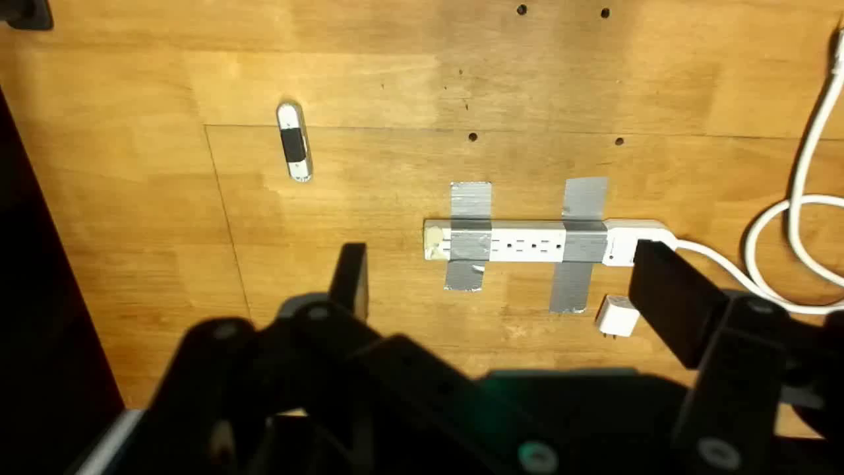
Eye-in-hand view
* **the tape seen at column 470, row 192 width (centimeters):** 4.6
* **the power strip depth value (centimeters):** 56.7
